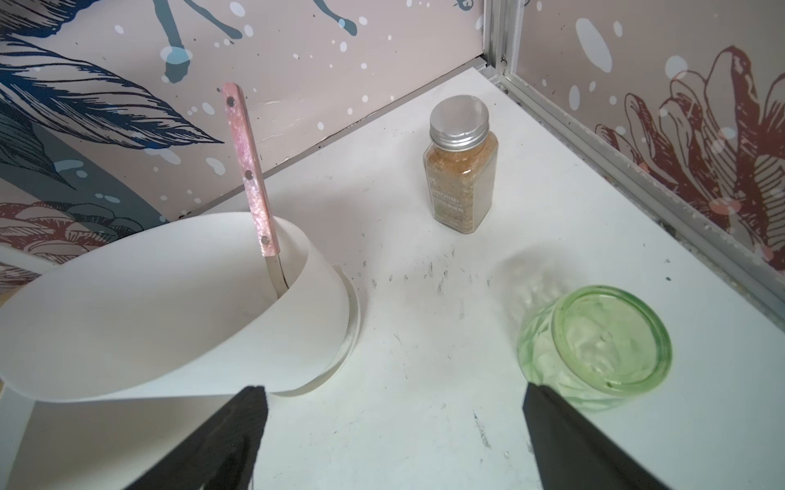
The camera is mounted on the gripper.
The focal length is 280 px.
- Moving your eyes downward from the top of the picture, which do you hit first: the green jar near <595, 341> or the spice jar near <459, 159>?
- the spice jar
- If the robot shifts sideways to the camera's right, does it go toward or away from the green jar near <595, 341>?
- toward
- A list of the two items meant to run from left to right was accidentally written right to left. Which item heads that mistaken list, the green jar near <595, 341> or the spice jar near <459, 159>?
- the green jar
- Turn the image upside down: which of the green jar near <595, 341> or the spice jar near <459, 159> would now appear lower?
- the spice jar
